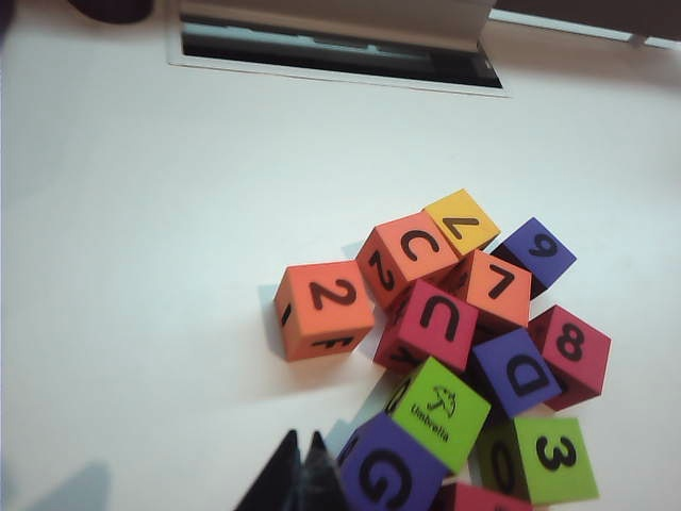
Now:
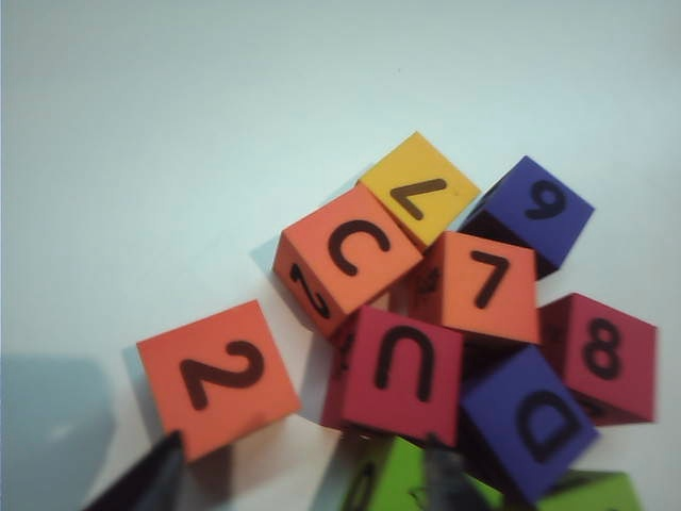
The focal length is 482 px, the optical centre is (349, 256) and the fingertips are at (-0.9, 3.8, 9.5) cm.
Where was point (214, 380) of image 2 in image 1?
[327, 297]
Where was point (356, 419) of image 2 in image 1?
[406, 340]
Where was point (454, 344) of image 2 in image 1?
[472, 314]
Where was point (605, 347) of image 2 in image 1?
[573, 341]
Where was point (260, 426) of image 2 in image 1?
[350, 328]
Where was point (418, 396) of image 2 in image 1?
[446, 337]
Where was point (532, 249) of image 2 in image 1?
[530, 272]
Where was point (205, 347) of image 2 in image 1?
[324, 278]
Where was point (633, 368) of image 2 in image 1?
[590, 358]
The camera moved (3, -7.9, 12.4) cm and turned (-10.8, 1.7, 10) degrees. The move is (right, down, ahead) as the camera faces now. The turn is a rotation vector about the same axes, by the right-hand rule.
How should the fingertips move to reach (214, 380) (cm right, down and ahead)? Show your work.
Match in image 1: (327, 297)
Lens distortion: small
Corrected for the turn = (327, 297) rotated by (10.8, -1.7, -10) degrees = (312, 211)
Disparity in y = 211 - 380 = -169 px
Pixels from centre = 211 - 256 = -45 px
Depth = (focal length * move down - pixels from centre * move ahead) / disparity = (482 * (-7.9) - (-45) * 12.4) / (-169) = (-3807.8 - (-558)) / (-169) = -3249.8 / (-169) = 19.2 cm
Right of the camera = (x - centre x) * depth / focal length = (214 - 349) * 19.2 / 482 = -5.4 cm
Down from the camera = (y - centre y) * depth / focal length = (380 - 256) * 19.2 / 482 = 4.9 cm
From the fingertips = (right, down, depth) - fingertips = (-5.4, 4.9, 19.2) - (-0.9, 3.8, 9.5) = (-4.5, 1.1, 9.7) cm
Is that point where the fingertips would close? no
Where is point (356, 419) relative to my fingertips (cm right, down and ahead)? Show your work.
Match in image 1: (406, 340)
Lens distortion: small
Corrected for the turn = (406, 340) rotated by (10.8, -1.7, -10) degrees = (397, 239)
Disparity in y = 239 - 419 = -180 px
Pixels from centre = 239 - 256 = -17 px
Depth = (focal length * move down - pixels from centre * move ahead) / disparity = (482 * (-7.9) - (-17) * 12.4) / (-180) = (-3807.8 - (-210.8)) / (-180) = -3597 / (-180) = 20.0 cm
Right of the camera = (x - centre x) * depth / focal length = (356 - 349) * 20.0 / 482 = 0.3 cm
Down from the camera = (y - centre y) * depth / focal length = (419 - 256) * 20.0 / 482 = 6.8 cm
From the fingertips = (right, down, depth) - fingertips = (0.3, 6.8, 20.0) - (-0.9, 3.8, 9.5) = (1.2, 3.0, 10.5) cm
Is that point where the fingertips would close? no
